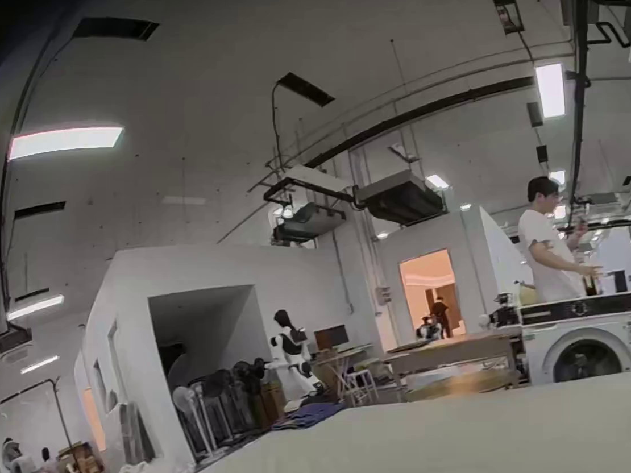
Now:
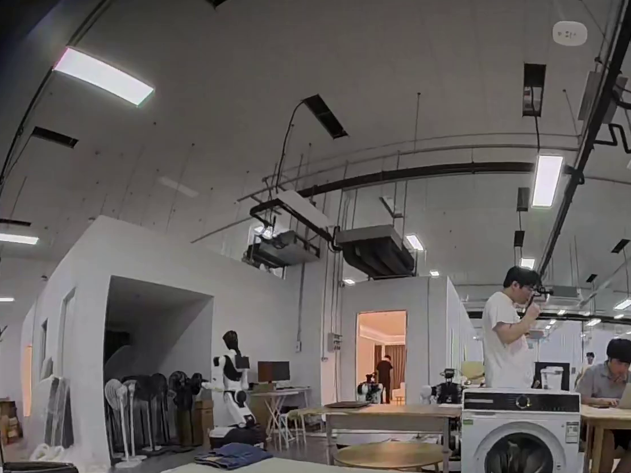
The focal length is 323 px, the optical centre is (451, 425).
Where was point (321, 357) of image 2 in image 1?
[374, 312]
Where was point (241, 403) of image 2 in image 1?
[307, 374]
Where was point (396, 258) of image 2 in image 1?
[423, 201]
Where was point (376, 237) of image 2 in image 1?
[397, 185]
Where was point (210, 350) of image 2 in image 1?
[264, 334]
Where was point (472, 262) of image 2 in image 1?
[501, 187]
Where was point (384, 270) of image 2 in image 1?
[414, 215]
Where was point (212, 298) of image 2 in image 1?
[253, 287]
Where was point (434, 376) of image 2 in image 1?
[488, 304]
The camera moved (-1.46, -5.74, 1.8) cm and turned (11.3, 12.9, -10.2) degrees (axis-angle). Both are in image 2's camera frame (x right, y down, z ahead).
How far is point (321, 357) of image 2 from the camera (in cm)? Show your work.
In image 1: (374, 312)
Lens distortion: too large to triangulate
Estimated depth ≈ 593.3 cm
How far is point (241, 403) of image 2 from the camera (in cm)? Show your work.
In image 1: (307, 374)
Lens distortion: too large to triangulate
Estimated depth ≈ 346.8 cm
